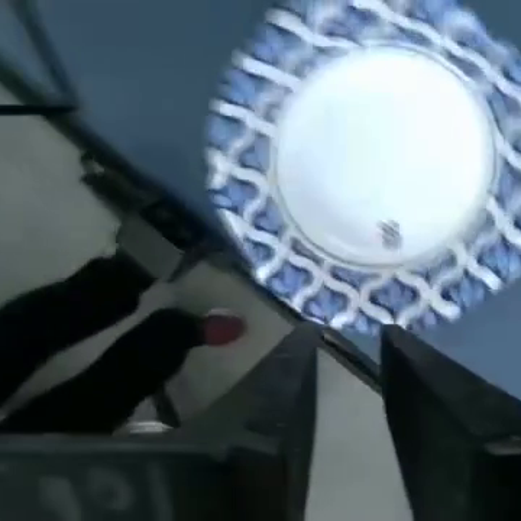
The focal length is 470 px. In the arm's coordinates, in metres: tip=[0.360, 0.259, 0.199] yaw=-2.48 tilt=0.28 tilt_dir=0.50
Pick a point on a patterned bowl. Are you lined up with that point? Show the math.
Patterned bowl: at (363, 183)
Spot straight below the gripper: (410, 204)
Offset right in the image ~ -0.027 m
Offset up in the image ~ 0.011 m
Image right, in the arm's axes = (cos(yaw), sin(yaw)) = (cos(-2.48), sin(-2.48)) = (-0.789, -0.614)
Image up, in the arm's axes = (-sin(yaw), cos(yaw)) = (0.614, -0.789)
Move = offset right * image right + offset up * image up = -0.027 * (-0.789, -0.614) + 0.011 * (0.614, -0.789) = (0.028, 0.008) m
Goal = tip + move = (0.360, 0.259) + (0.028, 0.008) = (0.388, 0.267) m
Distance to move = sqrt(0.028**2 + 0.008**2) = 0.029 m
Lined up (within 0.02 m)? 0.029 >= 0.02, so no
